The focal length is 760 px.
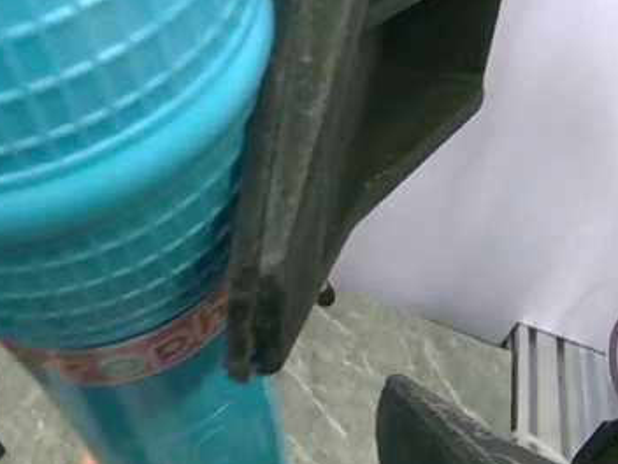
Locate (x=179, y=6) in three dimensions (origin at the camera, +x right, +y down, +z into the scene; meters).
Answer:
(-0.009, -0.016, 0.056)

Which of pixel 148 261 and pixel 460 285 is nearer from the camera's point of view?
pixel 148 261

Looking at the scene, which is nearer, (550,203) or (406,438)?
(406,438)

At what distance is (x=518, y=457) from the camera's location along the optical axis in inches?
4.00

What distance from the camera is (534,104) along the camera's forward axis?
0.688 meters

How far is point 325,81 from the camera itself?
0.069m

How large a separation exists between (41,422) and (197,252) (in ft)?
1.676

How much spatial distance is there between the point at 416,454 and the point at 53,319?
0.226ft

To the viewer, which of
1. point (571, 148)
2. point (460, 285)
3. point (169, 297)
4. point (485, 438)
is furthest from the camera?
point (460, 285)

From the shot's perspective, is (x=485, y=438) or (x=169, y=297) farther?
(x=485, y=438)

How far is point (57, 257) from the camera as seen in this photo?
0.209 feet

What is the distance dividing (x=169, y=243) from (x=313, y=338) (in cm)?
63.5

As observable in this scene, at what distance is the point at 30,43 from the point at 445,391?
2.219ft

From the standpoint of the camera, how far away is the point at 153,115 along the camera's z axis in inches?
2.29

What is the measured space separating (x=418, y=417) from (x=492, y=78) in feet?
1.960

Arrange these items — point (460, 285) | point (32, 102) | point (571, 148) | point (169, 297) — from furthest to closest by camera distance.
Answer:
point (460, 285), point (571, 148), point (169, 297), point (32, 102)

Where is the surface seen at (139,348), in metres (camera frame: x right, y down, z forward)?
(-0.019, 0.013, 0.081)

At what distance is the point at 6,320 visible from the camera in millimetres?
71

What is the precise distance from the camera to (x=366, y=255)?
79.7 centimetres

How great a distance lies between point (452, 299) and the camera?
80.8 cm

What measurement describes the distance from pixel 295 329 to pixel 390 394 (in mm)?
71

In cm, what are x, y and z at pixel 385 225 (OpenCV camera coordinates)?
(7.3, -0.5, 77.4)

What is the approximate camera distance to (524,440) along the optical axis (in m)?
0.667
